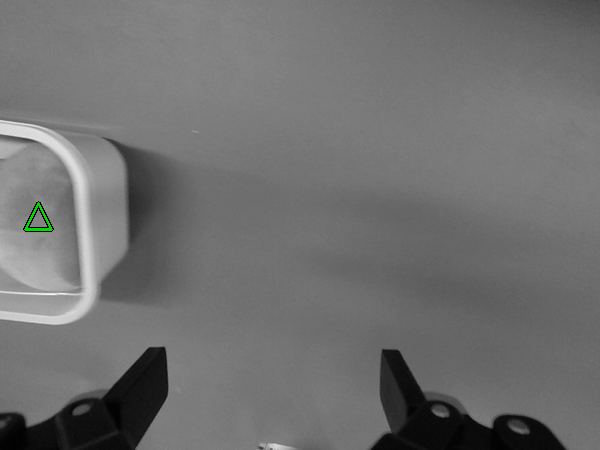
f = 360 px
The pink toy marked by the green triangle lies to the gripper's left.
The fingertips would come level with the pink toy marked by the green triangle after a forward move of 11 inches.
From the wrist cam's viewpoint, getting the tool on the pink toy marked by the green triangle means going up.
